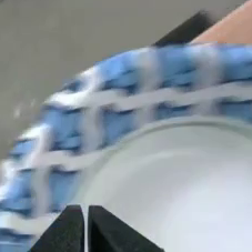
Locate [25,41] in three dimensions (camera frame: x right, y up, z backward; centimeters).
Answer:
(-40.5, 34.2, -143.7)

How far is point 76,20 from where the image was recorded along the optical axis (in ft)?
4.863

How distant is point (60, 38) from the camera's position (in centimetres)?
144.4

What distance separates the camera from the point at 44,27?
57.74 inches

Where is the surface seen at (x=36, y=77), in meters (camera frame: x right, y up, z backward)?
(-0.348, 0.189, -1.369)

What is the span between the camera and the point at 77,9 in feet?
4.942

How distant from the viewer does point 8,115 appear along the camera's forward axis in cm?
129.6

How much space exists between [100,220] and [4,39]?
148.5 centimetres

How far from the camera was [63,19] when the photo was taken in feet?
4.867

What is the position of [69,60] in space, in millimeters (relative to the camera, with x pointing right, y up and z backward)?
(-223, 253, -1403)

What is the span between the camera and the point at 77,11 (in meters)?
1.501

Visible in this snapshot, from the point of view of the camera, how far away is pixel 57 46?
4.690 ft

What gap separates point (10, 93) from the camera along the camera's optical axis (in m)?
1.335

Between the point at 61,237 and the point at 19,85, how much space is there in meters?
1.348
